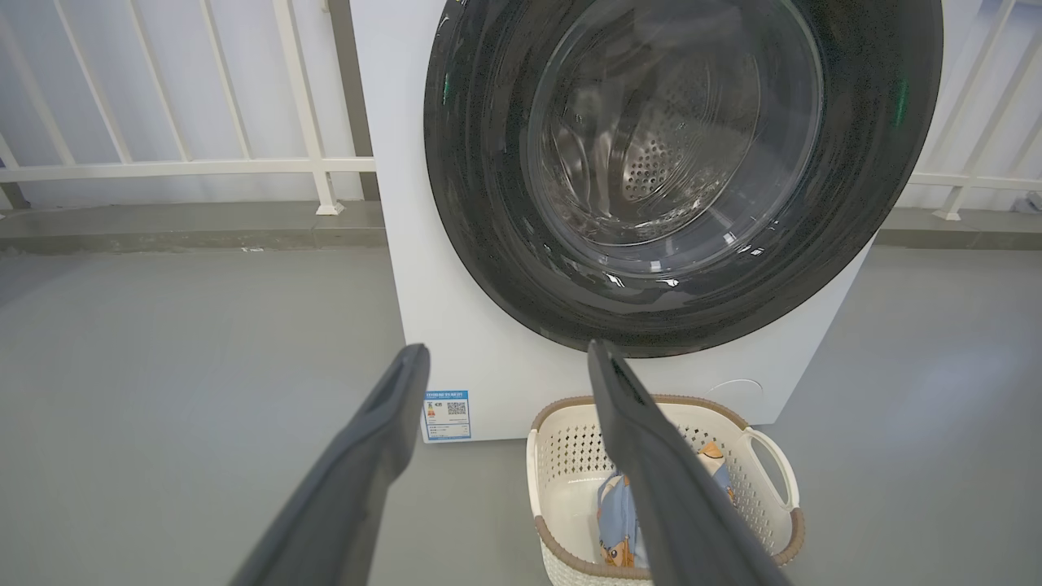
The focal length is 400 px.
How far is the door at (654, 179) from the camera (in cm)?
39.2
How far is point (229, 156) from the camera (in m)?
1.104
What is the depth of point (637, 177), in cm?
46.1
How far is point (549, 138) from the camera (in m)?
0.412
